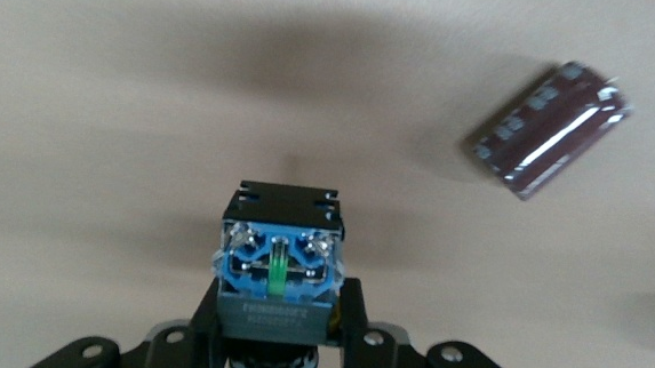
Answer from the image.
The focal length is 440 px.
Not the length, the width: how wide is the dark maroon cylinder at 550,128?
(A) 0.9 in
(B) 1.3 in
B
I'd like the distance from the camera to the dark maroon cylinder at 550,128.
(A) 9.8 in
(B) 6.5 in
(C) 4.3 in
B
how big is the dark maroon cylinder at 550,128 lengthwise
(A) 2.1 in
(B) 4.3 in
A
